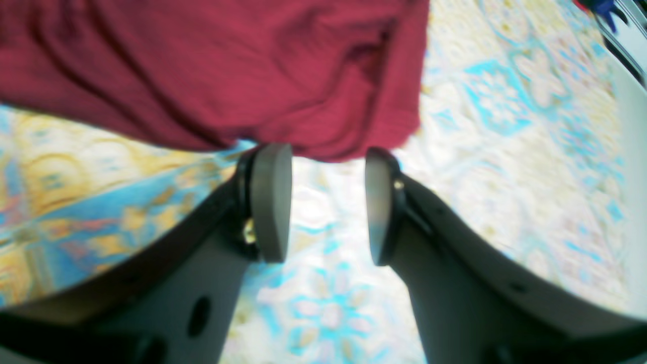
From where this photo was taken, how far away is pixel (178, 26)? About 18.7cm.
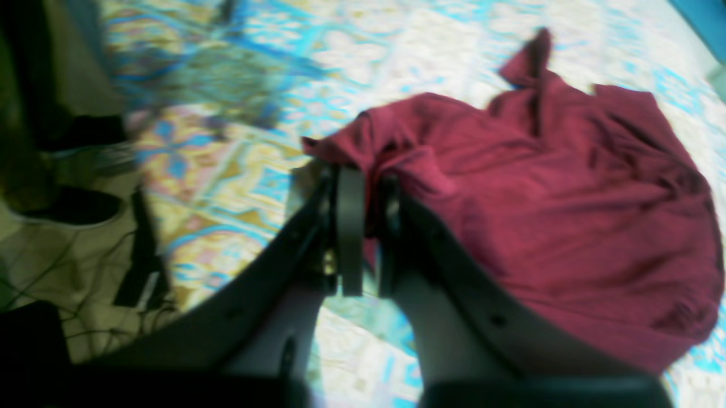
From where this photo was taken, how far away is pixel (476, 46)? About 36.8cm.
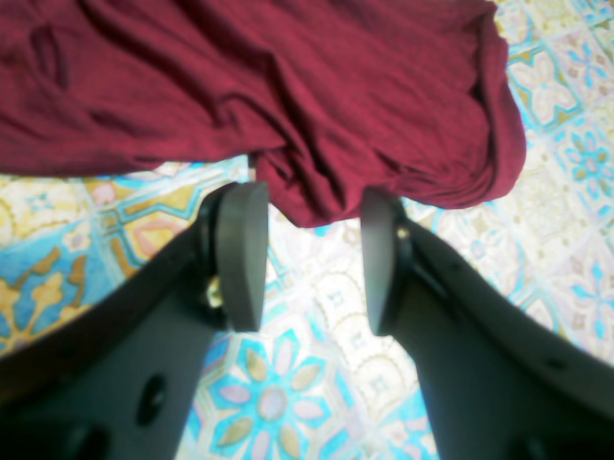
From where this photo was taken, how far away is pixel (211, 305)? About 9.5cm.
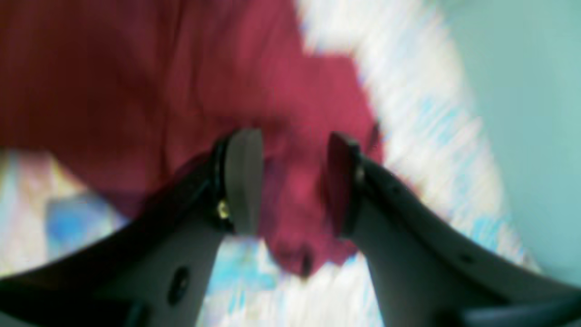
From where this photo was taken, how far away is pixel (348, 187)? About 8.8cm.
